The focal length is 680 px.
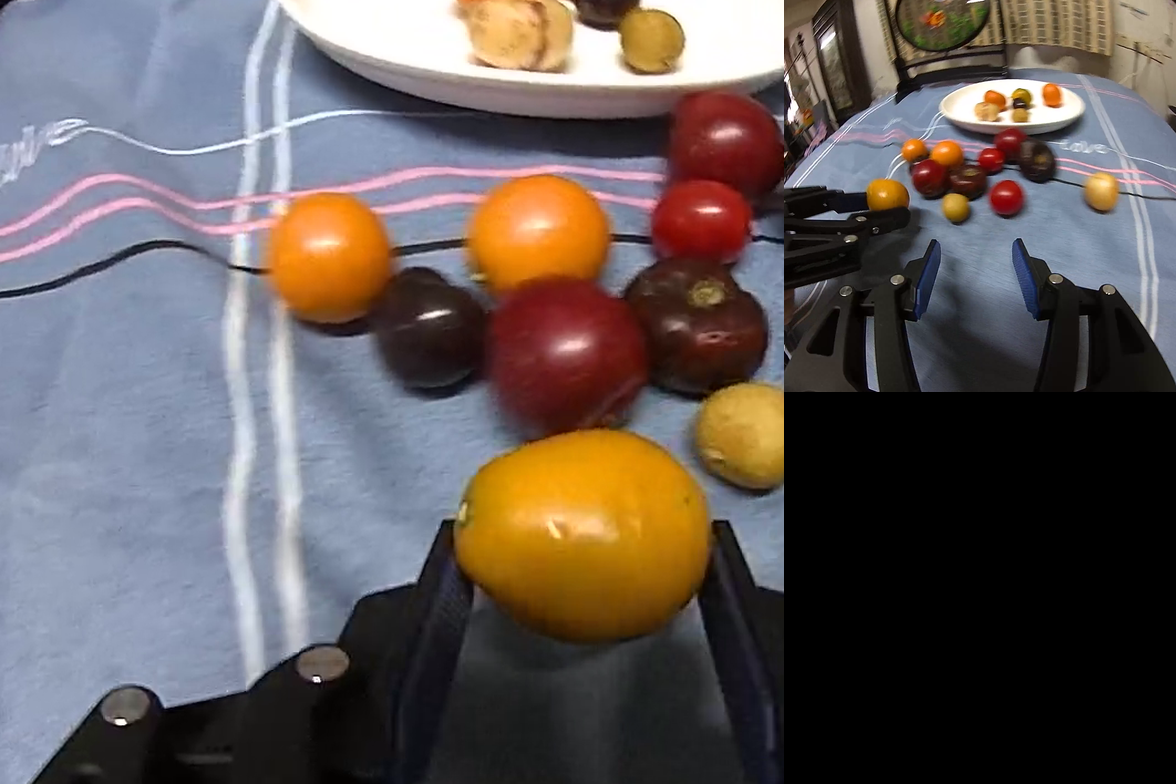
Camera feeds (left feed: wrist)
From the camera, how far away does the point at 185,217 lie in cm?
22.0

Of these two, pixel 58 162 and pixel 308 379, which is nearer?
pixel 308 379

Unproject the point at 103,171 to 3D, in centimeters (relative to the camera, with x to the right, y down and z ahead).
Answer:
(-11.0, -7.6, 22.5)

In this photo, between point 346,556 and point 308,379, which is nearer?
point 346,556

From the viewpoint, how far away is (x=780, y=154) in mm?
180

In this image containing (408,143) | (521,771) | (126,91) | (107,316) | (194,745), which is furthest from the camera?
(126,91)

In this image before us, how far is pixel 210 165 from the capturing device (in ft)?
0.80

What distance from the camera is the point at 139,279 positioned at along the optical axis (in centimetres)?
20.3

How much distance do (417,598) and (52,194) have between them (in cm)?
21.9

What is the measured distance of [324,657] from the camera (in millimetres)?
86

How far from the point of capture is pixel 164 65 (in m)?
0.29

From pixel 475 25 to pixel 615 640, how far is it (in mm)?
221

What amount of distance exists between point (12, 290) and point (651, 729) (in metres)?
0.24

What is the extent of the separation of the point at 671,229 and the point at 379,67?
117 millimetres

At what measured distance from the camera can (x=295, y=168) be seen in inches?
9.26

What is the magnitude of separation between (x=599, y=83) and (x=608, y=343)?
3.93 inches

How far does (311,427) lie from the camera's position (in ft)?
0.57

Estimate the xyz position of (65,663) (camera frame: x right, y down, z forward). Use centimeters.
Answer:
(-8.5, 6.5, 14.5)

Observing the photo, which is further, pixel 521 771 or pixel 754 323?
pixel 754 323

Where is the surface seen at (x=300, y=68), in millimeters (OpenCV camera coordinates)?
(-45, -133, 264)

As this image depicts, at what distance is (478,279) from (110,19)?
1.009 ft

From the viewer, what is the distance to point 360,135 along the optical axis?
23.8 centimetres

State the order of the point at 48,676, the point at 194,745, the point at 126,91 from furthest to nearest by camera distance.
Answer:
the point at 126,91 → the point at 48,676 → the point at 194,745
